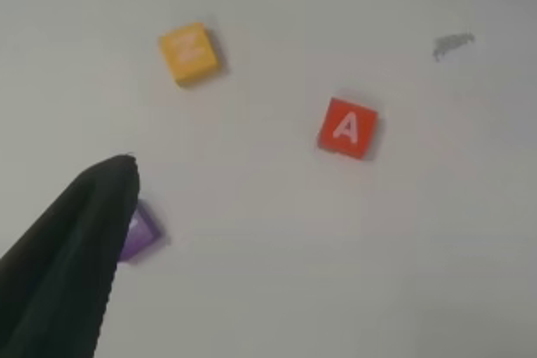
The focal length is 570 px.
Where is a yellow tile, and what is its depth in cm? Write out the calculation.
Position in the image: (187, 42)
Endpoints: (179, 30), (199, 79)
Span in pixels = √((199 - 179)² + (79 - 30)²) = 53 px
Physical span ≈ 3.2 cm
Distance from the camera = focal length · physical span / span in pixels = 570 · 3.2 / 53 = 34.4 cm
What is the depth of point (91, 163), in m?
0.357
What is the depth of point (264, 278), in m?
0.352
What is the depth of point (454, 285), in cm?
35.3
